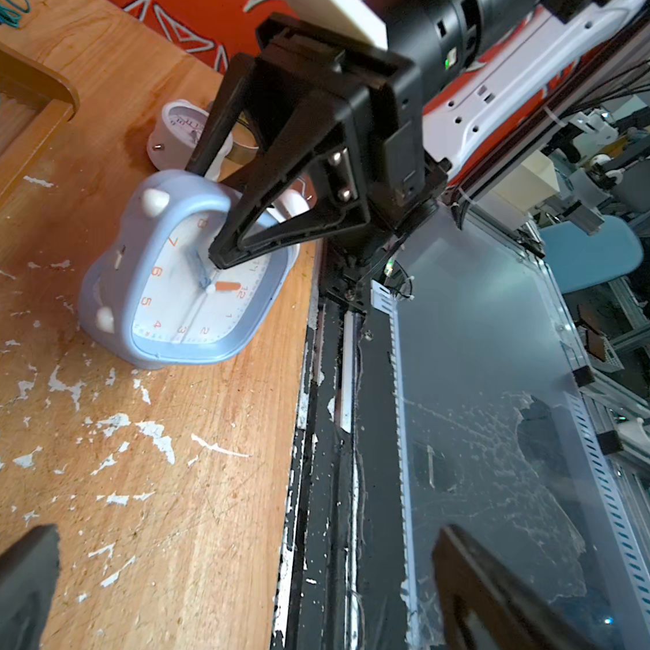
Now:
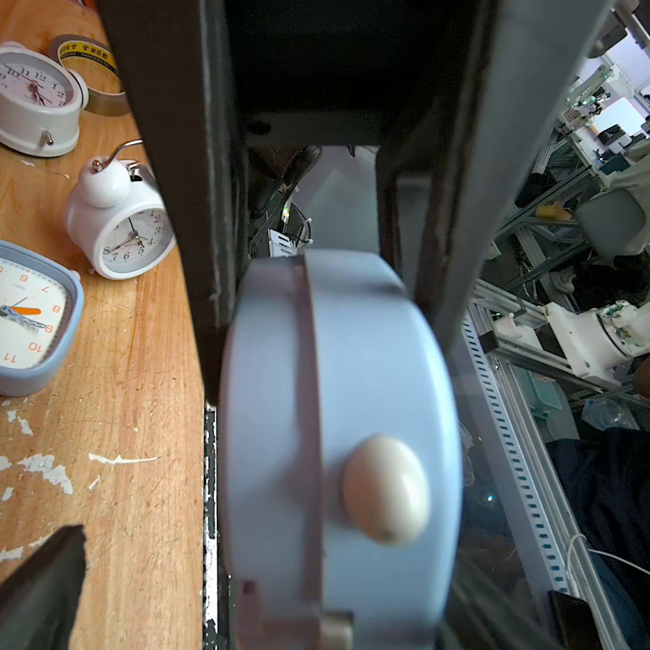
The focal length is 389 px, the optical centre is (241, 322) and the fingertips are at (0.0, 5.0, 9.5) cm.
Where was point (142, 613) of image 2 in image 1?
[217, 596]
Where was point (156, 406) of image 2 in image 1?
[253, 410]
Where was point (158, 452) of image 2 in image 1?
[250, 451]
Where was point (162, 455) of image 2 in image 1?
[253, 455]
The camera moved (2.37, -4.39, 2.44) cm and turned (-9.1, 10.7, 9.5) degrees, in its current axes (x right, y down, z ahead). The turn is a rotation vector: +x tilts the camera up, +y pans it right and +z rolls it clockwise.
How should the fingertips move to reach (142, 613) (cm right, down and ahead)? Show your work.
Match in image 1: (217, 596)
Lens distortion: small
With the camera's turn undone = (217, 596) rotated by (9.1, -10.7, -9.5) degrees = (186, 522)
Shift in y = 522 − 613 = -91 px
Pixels from centre = 522 − 322 = 200 px
Depth = (focal length × move down − pixels from centre × move ahead) ÷ shift = (389 × (-4.39) − 200 × 2.44) ÷ (-91) = (-1707.71 − 488) ÷ (-91) = -2195.71 ÷ (-91) = 24.1 cm
Right of the camera ≈ -6.2 cm
Down from the camera ≈ 16.9 cm
Offset = (right, down, depth) − fingertips = (-6.2, 16.9, 24.1) − (0.0, 5.0, 9.5) = (-6.2, 11.9, 14.6) cm
Is that point where the fingertips would close? no
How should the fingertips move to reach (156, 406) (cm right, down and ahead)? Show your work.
Match in image 1: (253, 410)
Lens distortion: small
With the camera's turn undone = (253, 410) rotated by (9.1, -10.7, -9.5) degrees = (190, 350)
Shift in y = 350 − 406 = -56 px
Pixels from centre = 350 − 322 = 28 px
Depth = (focal length × move down − pixels from centre × move ahead) ÷ shift = (389 × (-4.39) − 28 × 2.44) ÷ (-56) = (-1707.71 − 68.32) ÷ (-56) = -1776.03 ÷ (-56) = 31.7 cm
Right of the camera ≈ -6.9 cm
Down from the camera ≈ 6.5 cm
Offset = (right, down, depth) − fingertips = (-6.9, 6.5, 31.7) − (0.0, 5.0, 9.5) = (-6.9, 1.5, 22.2) cm
Is that point where the fingertips would close? no
